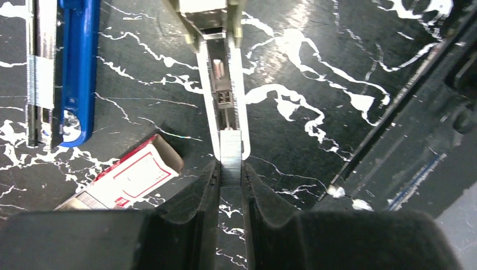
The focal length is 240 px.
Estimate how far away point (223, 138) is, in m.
0.140
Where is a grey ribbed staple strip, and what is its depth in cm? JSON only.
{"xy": [230, 136], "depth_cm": 13.9}
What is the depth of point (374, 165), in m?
0.228
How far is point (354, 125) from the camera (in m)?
0.207
